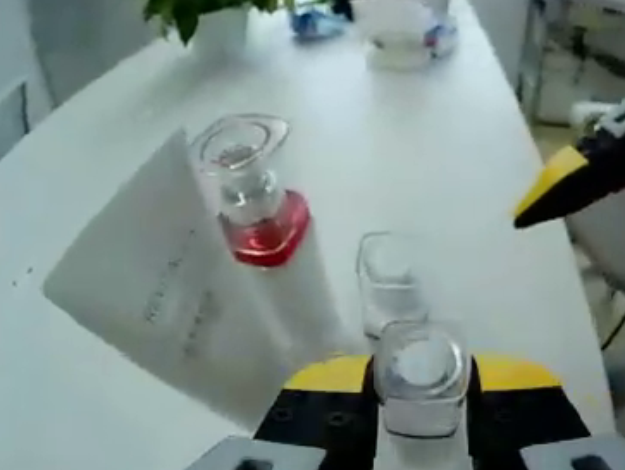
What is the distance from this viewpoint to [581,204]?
14.1cm

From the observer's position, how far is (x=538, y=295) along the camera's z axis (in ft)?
0.780

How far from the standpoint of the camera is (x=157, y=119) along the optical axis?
58.9 cm

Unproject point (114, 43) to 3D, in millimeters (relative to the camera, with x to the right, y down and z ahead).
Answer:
(-1615, -1331, 2202)

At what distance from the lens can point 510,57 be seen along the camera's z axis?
165.0 cm

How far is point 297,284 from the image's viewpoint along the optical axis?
0.160 metres

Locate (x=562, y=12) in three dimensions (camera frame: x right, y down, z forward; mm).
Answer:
(1174, -1110, 1238)

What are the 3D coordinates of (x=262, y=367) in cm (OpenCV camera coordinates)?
(-2.2, 5.2, 13.7)

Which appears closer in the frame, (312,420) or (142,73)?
(312,420)

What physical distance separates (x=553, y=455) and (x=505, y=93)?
55.7cm

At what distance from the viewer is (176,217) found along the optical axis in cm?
9.8

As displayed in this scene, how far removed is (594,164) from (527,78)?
6.517ft

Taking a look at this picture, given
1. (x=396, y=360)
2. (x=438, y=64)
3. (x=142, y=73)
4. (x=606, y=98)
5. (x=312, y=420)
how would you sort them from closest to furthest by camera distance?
(x=312, y=420)
(x=396, y=360)
(x=438, y=64)
(x=142, y=73)
(x=606, y=98)

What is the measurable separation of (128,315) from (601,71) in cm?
217.9

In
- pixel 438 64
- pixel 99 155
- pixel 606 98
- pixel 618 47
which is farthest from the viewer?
pixel 606 98

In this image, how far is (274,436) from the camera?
73 millimetres

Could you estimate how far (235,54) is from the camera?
29.00 inches

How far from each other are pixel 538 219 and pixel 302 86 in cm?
50.9

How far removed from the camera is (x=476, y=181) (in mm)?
341

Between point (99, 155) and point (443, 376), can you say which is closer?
point (443, 376)

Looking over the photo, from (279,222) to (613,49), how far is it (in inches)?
83.09

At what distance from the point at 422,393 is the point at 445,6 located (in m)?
0.856

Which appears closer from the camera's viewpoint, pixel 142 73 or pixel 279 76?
pixel 279 76
